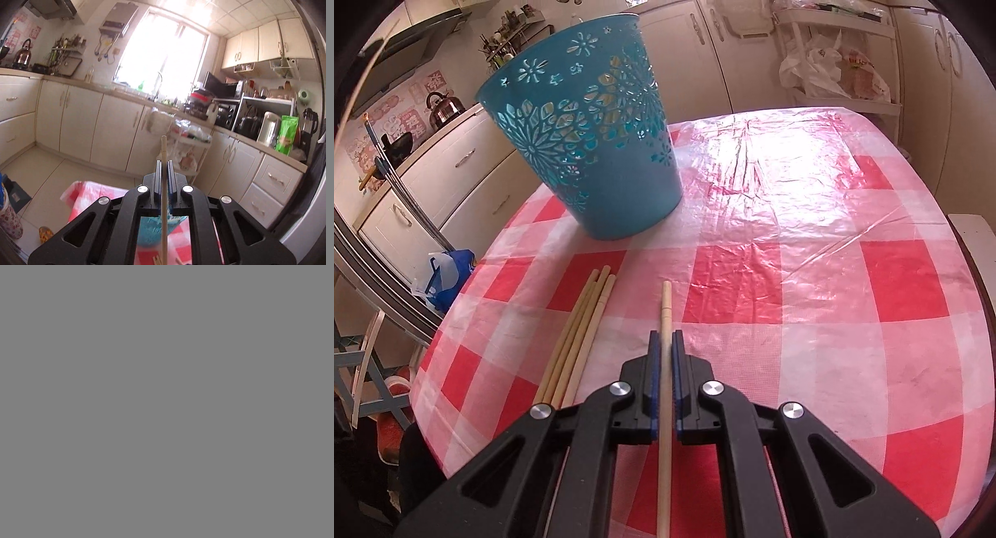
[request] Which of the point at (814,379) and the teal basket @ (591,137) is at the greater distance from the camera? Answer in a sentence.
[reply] The teal basket @ (591,137) sits farther back.
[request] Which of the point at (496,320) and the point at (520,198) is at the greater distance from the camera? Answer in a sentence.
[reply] The point at (520,198) sits farther back.
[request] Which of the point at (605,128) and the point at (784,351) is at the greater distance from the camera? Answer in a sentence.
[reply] The point at (605,128) sits farther back.
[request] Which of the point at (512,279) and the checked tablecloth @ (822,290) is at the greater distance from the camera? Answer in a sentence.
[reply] The point at (512,279) sits farther back.
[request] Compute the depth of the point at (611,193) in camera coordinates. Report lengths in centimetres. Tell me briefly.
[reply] 17 cm, roughly.
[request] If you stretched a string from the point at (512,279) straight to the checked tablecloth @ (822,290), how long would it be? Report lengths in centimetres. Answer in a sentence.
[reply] My estimate is 26 cm.
